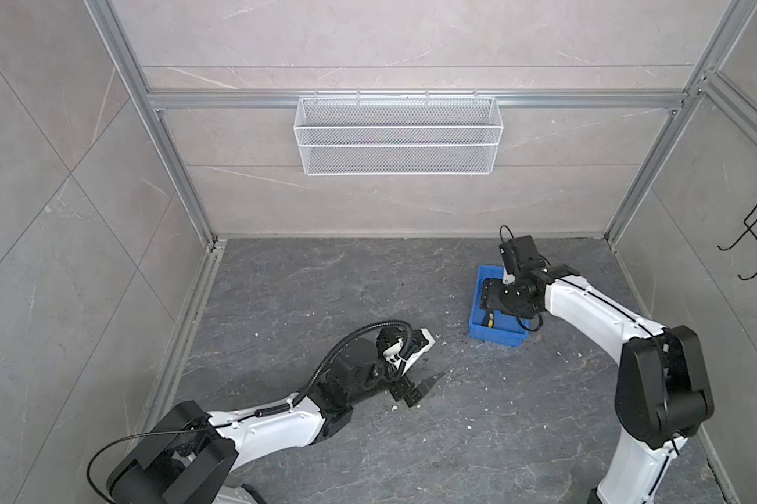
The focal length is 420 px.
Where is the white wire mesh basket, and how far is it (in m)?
(330, 143), 0.959 m
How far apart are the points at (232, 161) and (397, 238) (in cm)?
48.2
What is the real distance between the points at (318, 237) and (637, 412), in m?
0.936
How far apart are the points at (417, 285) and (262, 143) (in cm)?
52.6
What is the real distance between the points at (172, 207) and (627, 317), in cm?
104.5
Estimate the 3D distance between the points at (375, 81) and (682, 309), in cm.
88.2
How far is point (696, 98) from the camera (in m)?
0.925
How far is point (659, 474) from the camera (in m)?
0.578
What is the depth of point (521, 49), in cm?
86.9
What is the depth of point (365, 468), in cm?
83.1
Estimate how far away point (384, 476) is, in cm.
82.1
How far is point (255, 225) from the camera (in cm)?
124.1
